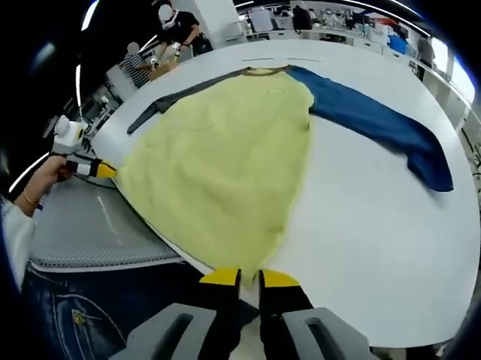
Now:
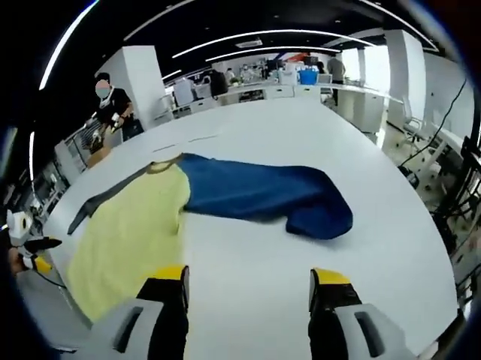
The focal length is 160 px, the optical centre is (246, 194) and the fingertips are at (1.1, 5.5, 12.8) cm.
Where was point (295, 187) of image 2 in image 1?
[413, 135]
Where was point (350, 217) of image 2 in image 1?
[451, 181]
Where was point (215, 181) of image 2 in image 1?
[338, 98]
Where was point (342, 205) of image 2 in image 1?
[446, 168]
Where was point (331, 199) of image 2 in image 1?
[438, 159]
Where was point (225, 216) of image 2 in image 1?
[356, 131]
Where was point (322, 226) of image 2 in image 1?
[433, 177]
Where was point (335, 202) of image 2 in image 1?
[441, 163]
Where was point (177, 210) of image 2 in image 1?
[307, 108]
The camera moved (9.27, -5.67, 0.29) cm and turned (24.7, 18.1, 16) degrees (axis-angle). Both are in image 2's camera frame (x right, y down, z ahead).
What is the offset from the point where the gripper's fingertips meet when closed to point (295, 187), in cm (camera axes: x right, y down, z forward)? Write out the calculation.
In image 1: (413, 135)
Lens distortion: too large to triangulate
Depth ≈ 21.2 cm
Right of the camera ≈ 6.7 cm
Down from the camera ≈ -1.0 cm
From the fingertips = (right, down, depth) − fingertips = (6.7, -1.0, 21.2) − (1.1, 5.5, 12.8) = (5.6, -6.5, 8.4) cm
Would the fingertips close on that exact spot? no
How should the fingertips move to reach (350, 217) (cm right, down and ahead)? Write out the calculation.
In image 1: (451, 181)
Lens distortion: too large to triangulate
Depth ≈ 15.2 cm
Right of the camera ≈ 11.7 cm
Down from the camera ≈ 2.6 cm
From the fingertips = (right, down, depth) − fingertips = (11.7, 2.6, 15.2) − (1.1, 5.5, 12.8) = (10.6, -2.9, 2.4) cm
Would the fingertips close on that exact spot? no
